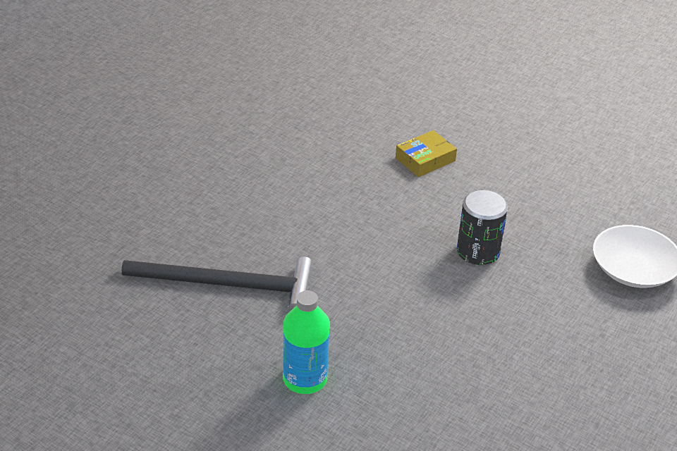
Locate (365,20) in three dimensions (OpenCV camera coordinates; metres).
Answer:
(0.059, -0.448, 2.564)

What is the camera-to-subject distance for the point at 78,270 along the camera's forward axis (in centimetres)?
193.3

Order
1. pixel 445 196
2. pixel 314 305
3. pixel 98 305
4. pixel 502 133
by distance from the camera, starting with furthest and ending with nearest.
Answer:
1. pixel 502 133
2. pixel 445 196
3. pixel 98 305
4. pixel 314 305

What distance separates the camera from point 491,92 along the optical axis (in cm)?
237.0

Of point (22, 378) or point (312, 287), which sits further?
point (312, 287)

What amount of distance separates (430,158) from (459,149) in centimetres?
9.9

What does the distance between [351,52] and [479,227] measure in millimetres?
686

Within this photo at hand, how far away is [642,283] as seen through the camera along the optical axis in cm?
190.6

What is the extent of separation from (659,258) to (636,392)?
0.30 metres

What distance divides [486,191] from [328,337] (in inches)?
16.65

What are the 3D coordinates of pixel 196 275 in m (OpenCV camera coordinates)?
(-0.230, 0.082, 1.904)

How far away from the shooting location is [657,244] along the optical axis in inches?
78.88

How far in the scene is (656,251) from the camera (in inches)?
78.81

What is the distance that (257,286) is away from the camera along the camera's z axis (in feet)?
6.24

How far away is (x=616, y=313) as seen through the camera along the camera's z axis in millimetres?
1903

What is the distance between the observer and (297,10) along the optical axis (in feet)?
8.47

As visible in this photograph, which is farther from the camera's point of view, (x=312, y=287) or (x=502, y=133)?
(x=502, y=133)
